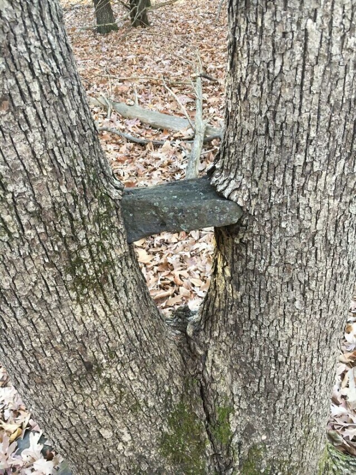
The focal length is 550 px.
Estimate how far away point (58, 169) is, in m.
1.613
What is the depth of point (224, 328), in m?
1.964
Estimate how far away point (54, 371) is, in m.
1.797
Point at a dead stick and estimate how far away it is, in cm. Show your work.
Location: (197, 132)
Edges: (193, 177), (199, 62)
Span in the image = √((199 − 193)² + (177 − 62)²) = 115 px
Physical span ≈ 75.0 cm
Depth = focal length × physical span / span in the image = 550 × 75.0 / 115 = 358.7 cm
